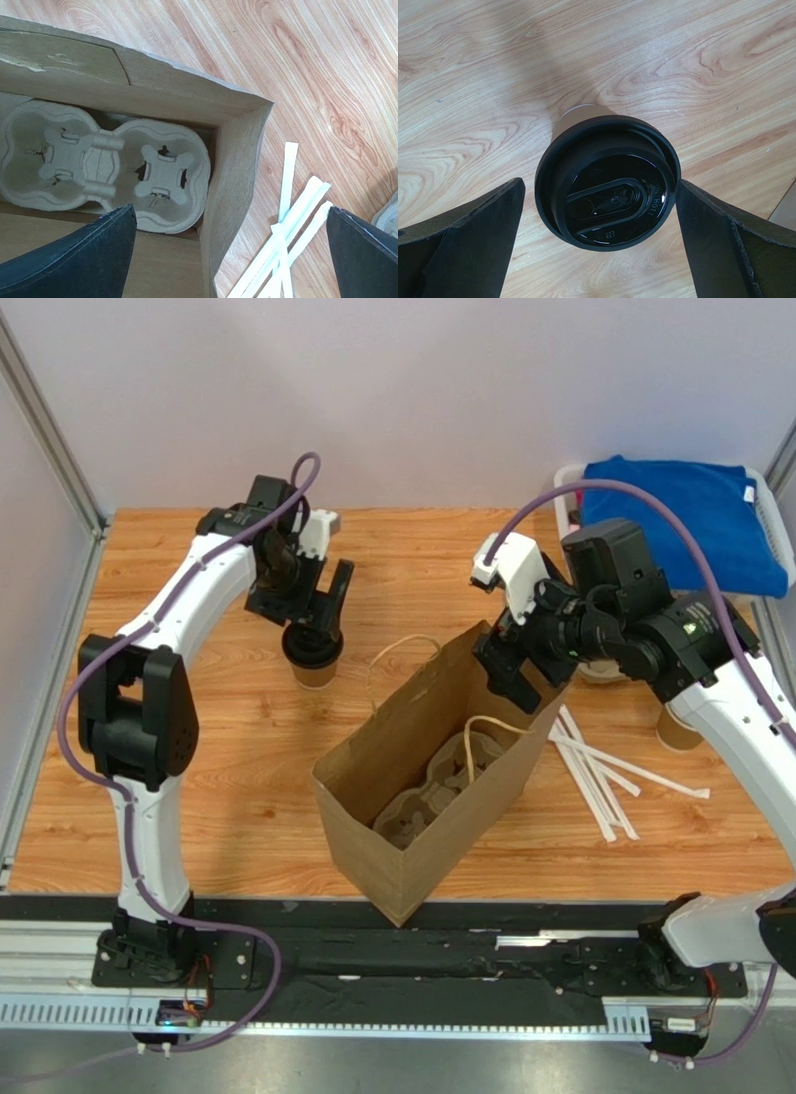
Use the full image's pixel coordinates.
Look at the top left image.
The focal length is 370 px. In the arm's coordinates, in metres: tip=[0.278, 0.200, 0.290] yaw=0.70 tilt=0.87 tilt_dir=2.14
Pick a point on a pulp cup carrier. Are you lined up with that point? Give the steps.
Pulp cup carrier: at (104, 169)
Going straight down, the gripper lands at: (198, 184)
Offset right in the image ≈ -0.096 m
Offset up in the image ≈ 0.016 m
Image right, in the arm's axes = (cos(yaw), sin(yaw)) = (cos(0.70), sin(0.70)) = (0.765, 0.644)
Image up, in the arm's axes = (-sin(yaw), cos(yaw)) = (-0.644, 0.765)
Move = offset right × image right + offset up × image up = -0.096 × (0.765, 0.644) + 0.016 × (-0.644, 0.765) = (-0.084, -0.050) m
Goal = tip + move = (0.278, 0.200) + (-0.084, -0.050) = (0.194, 0.150) m
Length of the move = √((-0.084)² + (-0.050)²) = 0.098 m
Lined up (within 0.02 m)? 0.098 ≥ 0.02, so no
